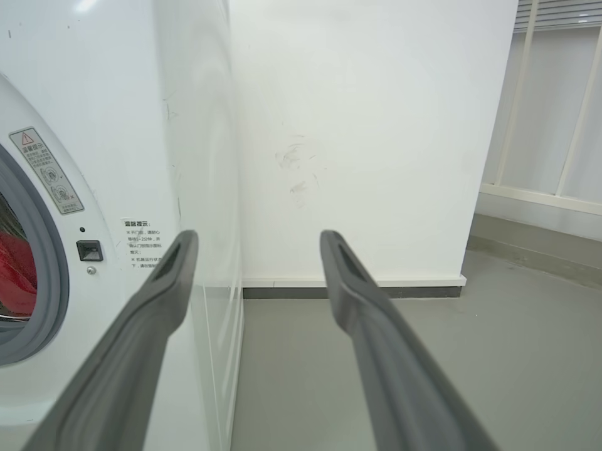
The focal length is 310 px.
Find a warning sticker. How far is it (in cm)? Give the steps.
Location: (29, 143)
Edges: (20, 130), (75, 211)
Apparent size = √((75 - 20)² + (211 - 130)²) = 98 px
Real size ≈ 8.2 cm
Depth = focal length · real size / apparent size = 310 · 8.2 / 98 = 25.9 cm
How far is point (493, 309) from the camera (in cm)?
93.5
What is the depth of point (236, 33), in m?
0.76
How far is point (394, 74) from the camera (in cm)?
77.4
